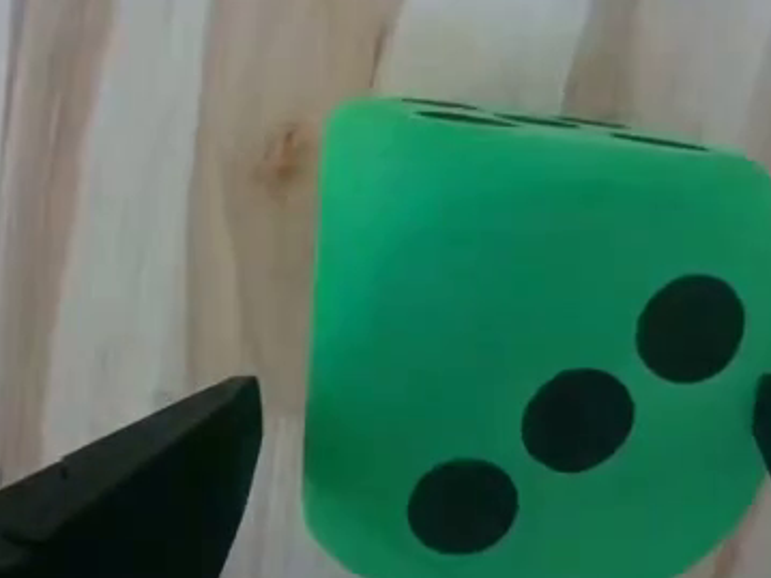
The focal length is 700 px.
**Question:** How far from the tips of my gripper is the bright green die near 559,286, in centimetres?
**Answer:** about 2.2 cm

